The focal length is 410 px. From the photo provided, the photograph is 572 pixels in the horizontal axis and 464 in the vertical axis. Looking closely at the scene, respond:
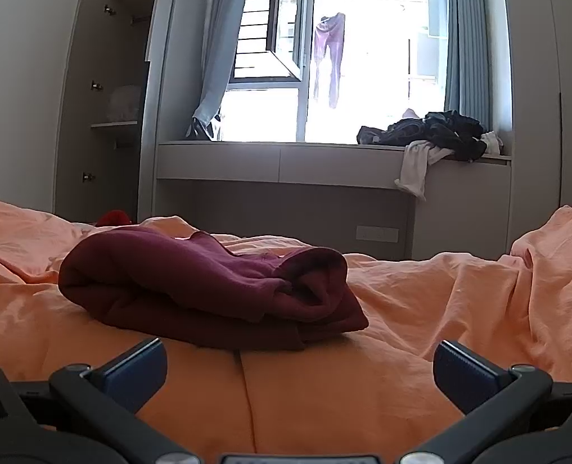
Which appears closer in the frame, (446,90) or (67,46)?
(67,46)

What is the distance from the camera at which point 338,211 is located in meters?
2.548

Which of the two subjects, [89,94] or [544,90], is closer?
[544,90]

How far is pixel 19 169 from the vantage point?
1863 millimetres

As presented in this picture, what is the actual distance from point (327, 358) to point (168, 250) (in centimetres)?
14.9

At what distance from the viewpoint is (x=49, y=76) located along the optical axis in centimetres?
195.8

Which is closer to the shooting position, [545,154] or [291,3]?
[545,154]

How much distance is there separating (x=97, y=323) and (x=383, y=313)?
305 millimetres

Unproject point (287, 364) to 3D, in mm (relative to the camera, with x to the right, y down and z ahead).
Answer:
(1, 101, 309)

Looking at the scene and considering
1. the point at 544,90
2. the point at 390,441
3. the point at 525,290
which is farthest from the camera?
the point at 544,90

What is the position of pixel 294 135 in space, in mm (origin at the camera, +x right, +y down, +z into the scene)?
(55, -648, 2761)

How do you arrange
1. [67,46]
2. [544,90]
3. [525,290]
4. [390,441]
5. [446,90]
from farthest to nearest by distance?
[446,90] → [67,46] → [544,90] → [525,290] → [390,441]

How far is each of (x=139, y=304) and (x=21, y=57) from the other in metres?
2.147

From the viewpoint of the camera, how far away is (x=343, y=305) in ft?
1.096

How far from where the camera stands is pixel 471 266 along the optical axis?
53.2 cm

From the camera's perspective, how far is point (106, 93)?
2439 mm

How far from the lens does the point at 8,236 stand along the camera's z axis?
2.601 ft

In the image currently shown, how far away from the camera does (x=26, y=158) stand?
1902 mm

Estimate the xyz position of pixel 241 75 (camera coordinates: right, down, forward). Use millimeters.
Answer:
(-319, -1111, 2811)

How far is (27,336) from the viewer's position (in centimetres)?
29.2

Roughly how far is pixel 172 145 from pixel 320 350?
2063 millimetres

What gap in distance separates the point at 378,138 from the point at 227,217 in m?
1.135

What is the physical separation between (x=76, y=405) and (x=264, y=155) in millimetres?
2059
